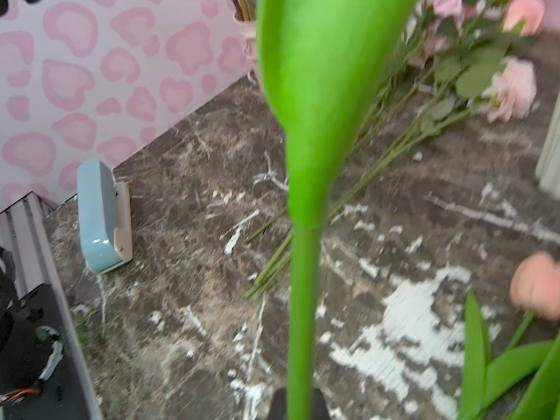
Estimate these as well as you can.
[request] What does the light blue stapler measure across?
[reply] 6.3 cm
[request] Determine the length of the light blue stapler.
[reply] 14.5 cm
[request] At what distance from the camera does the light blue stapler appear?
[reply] 44.7 cm
